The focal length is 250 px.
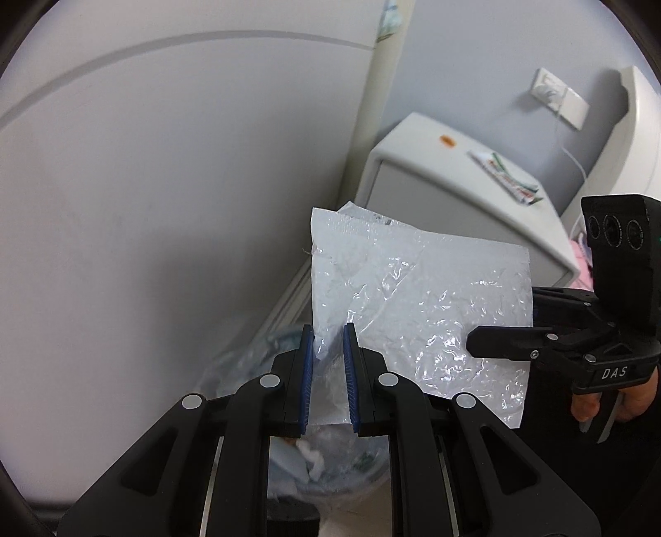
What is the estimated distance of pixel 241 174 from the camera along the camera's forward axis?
240mm

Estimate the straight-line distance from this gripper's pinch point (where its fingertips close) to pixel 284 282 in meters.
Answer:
0.470

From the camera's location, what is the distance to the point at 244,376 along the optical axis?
11.53 inches

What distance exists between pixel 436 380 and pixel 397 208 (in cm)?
29.7

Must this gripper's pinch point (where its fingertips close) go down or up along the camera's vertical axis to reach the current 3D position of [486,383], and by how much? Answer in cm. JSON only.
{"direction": "down", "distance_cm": 2.6}

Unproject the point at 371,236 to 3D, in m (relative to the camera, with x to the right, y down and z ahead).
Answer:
(0.023, -0.016, 0.133)

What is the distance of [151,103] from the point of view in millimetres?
103

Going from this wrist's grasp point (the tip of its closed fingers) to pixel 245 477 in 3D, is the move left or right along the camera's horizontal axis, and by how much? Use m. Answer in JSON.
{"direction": "left", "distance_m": 0.016}

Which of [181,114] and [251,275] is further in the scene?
[251,275]

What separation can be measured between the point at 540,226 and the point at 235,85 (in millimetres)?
421

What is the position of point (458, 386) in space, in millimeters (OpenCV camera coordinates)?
(64, 58, 102)

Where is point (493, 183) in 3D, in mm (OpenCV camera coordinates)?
(257, -130, 319)

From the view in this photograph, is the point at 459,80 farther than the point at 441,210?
Yes

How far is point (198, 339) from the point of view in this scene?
0.956 ft

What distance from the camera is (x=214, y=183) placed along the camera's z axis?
0.678ft

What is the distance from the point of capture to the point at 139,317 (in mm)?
172

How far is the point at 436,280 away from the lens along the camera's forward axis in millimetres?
126

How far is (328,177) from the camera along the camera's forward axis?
21.17 inches

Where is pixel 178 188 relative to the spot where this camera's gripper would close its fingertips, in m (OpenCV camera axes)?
(-0.116, -0.096, 0.036)

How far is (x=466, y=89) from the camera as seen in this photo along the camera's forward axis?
434mm

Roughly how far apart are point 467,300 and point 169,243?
22.0 centimetres

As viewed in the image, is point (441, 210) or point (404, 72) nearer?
point (441, 210)

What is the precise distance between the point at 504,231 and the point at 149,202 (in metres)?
0.411

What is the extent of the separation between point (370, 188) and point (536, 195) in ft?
1.123

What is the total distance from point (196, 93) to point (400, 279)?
0.185 meters

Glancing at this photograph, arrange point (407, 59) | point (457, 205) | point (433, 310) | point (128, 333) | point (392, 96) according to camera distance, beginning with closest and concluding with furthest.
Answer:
1. point (433, 310)
2. point (128, 333)
3. point (457, 205)
4. point (407, 59)
5. point (392, 96)

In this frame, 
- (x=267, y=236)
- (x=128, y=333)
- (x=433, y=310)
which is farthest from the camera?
(x=267, y=236)
